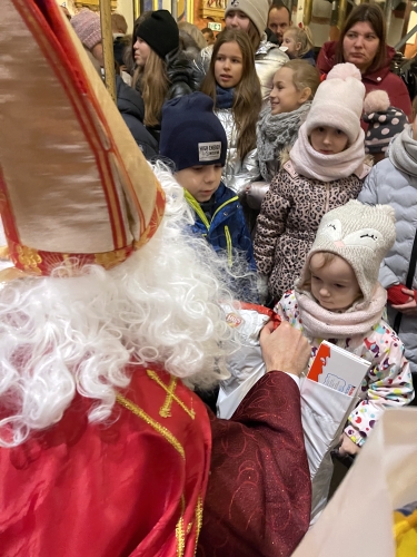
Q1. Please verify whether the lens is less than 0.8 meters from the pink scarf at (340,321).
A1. No

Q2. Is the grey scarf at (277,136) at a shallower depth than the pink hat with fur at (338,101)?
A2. No

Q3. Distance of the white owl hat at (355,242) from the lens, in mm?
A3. That's 1551 millimeters.

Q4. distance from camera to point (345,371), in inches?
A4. 54.8 inches, roughly.

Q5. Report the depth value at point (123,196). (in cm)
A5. Around 100.8 centimeters.

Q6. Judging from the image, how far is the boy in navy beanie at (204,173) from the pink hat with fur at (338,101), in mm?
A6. Looks like 472 millimeters.

